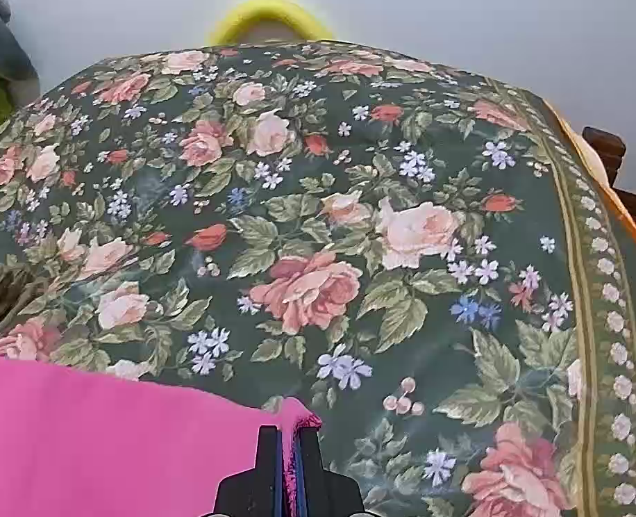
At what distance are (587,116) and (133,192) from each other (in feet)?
4.22

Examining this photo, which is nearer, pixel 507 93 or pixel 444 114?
pixel 444 114

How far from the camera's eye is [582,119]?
109.6 centimetres

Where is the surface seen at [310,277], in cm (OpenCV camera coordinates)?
(-0.5, 1.2, 26.4)

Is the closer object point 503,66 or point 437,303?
point 437,303

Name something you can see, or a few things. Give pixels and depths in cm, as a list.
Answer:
- bedspread (326, 224): 29.1 cm

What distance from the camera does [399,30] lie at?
3.453 feet

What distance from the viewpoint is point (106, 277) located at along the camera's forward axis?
0.25m

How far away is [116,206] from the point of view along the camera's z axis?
0.37m

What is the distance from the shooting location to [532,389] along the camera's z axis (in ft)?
0.60

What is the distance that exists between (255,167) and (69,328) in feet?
0.67

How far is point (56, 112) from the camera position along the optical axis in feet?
1.48

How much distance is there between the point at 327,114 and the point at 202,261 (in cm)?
17.7

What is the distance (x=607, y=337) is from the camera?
0.19 metres

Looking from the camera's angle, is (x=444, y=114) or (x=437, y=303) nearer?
(x=437, y=303)

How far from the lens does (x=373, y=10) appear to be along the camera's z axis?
1.03 meters

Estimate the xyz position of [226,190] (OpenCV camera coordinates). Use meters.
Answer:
(-0.076, -0.059, 0.357)

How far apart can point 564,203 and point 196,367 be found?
0.823 ft
